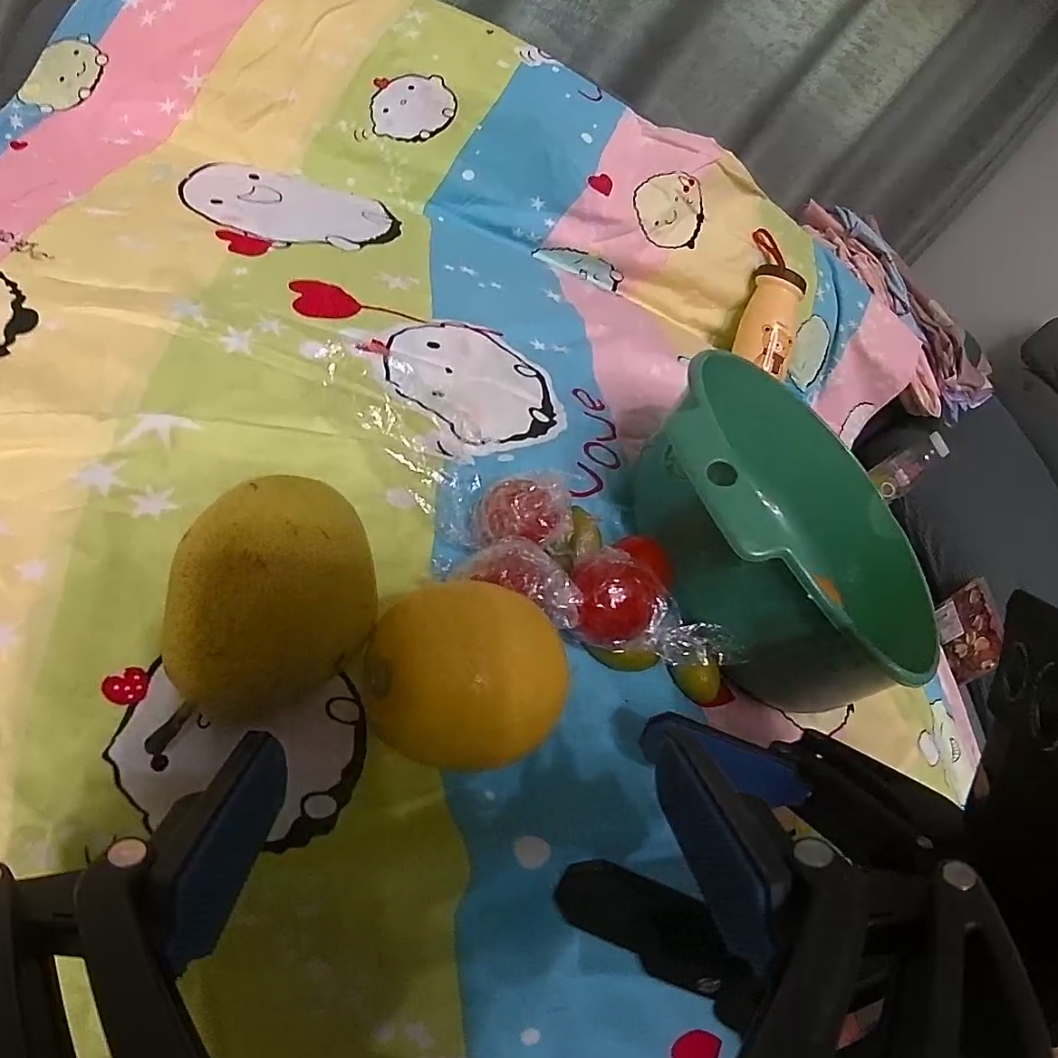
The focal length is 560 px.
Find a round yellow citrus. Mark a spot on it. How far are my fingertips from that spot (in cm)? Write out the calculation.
Where the fingertips would meet: at (478, 736), depth ≈ 13.1 cm
Round yellow citrus: at (469, 676), depth ≈ 13.0 cm
Ahead = object depth − fingertip depth = 13.0 − 13.1 = -0.1 cm
Right of the fingertips ≈ -0.2 cm
Down from the fingertips ≈ -1.5 cm
Straight-line distance = √(ahead² + right² + down²) = √((-0.1)² + (-0.2)² + (-1.5)²) = 1.5 cm
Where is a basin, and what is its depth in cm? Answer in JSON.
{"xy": [777, 535], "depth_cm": 17.8}
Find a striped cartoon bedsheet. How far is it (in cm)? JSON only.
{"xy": [25, 436], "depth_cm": 13.9}
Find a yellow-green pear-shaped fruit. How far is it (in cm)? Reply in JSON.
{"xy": [270, 594], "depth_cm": 11.4}
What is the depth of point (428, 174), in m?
0.40
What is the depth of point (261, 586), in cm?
11.4
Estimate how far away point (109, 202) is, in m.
0.22
